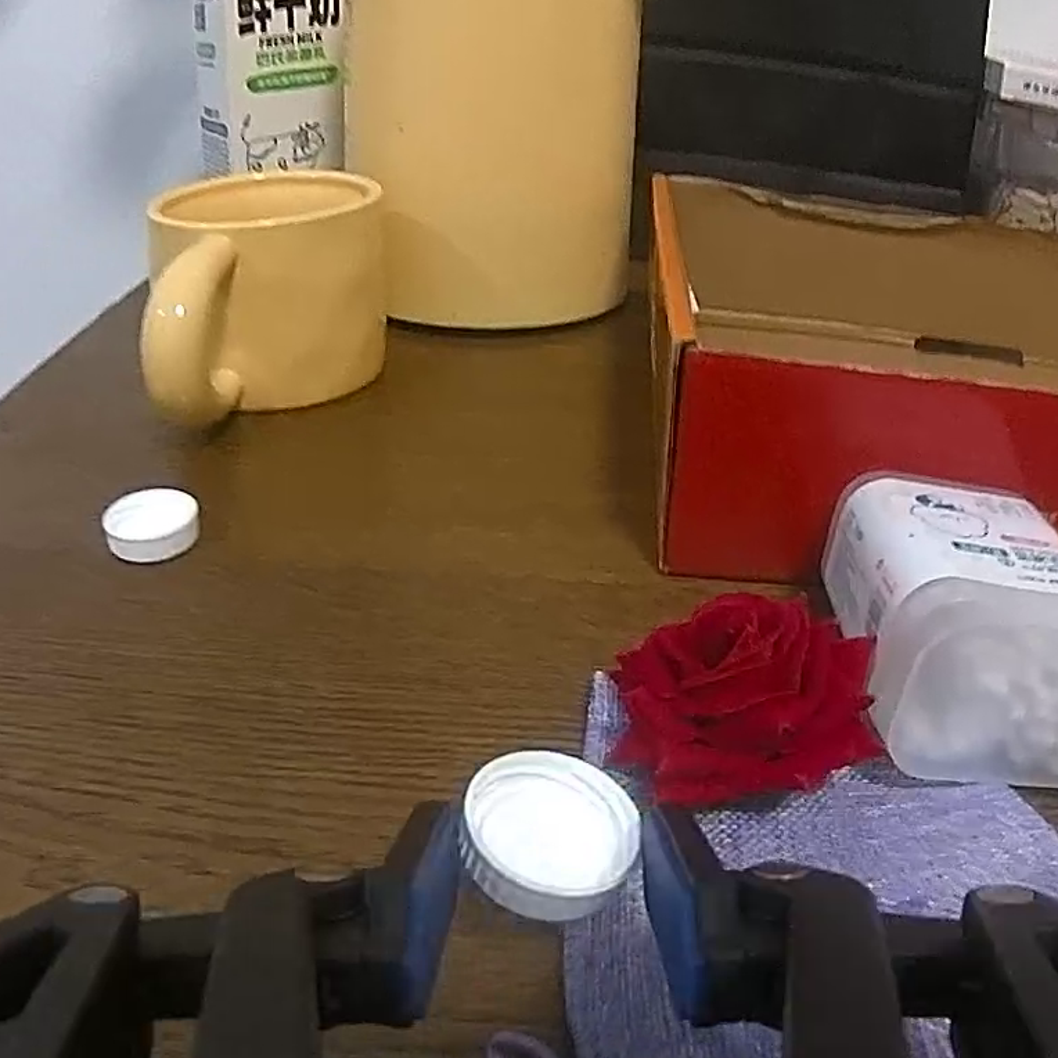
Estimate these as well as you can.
### If the image were rotated 90 degrees counterclockwise, would the rose at (742, 697) be above or below the white cap at (551, 835)? Return JSON.
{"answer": "above"}

### Suppose the rose at (742, 697) and the white cap at (551, 835) swapped spots. In the image, which side of the white cap at (551, 835) would the rose at (742, 697) then be on: left or right? Return JSON.
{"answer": "left"}

